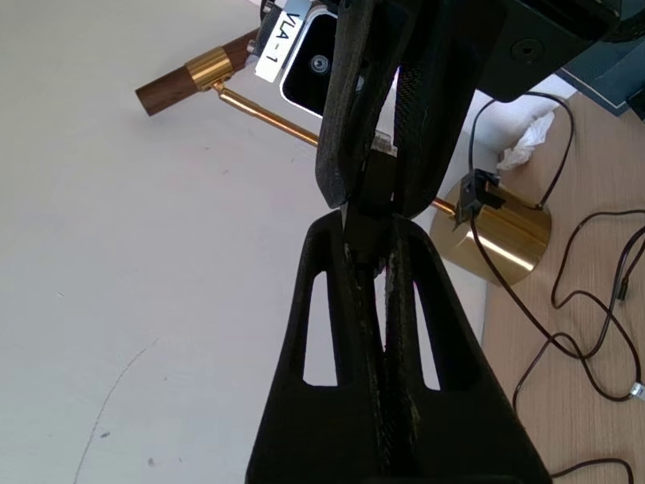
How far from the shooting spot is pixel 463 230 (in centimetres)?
63.1

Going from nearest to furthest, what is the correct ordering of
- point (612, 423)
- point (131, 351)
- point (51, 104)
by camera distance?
1. point (612, 423)
2. point (131, 351)
3. point (51, 104)

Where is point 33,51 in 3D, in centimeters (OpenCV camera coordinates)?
(-35.7, -23.4, 64.1)

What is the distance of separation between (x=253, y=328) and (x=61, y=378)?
19.4 cm

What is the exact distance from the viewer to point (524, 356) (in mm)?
584

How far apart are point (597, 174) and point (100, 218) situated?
0.572 m

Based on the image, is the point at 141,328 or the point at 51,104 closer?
the point at 141,328

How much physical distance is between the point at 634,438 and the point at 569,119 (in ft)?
1.495

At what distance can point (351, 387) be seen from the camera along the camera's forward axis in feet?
0.272

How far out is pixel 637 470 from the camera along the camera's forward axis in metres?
0.403

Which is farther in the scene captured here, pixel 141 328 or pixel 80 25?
pixel 80 25

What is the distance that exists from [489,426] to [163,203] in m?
0.576

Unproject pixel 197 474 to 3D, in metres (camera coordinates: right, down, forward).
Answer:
(-0.117, 0.218, 0.479)

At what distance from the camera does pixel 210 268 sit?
59.0cm

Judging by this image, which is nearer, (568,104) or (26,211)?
(26,211)

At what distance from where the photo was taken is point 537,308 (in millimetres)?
602

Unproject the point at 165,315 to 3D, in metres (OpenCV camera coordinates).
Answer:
(-0.165, 0.077, 0.543)

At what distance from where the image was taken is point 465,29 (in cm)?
15.0

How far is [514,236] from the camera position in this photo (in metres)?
0.628

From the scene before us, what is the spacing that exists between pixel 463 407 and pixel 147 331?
1.627 feet

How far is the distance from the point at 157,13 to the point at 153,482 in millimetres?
625

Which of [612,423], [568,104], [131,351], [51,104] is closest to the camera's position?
[612,423]

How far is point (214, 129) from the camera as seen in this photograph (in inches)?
27.14
